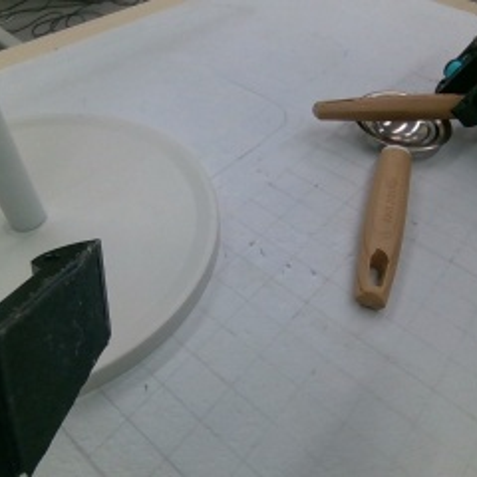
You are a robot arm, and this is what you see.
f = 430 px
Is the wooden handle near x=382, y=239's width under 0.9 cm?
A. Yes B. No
B.
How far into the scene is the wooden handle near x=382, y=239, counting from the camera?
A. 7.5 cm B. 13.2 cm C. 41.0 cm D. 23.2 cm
D.
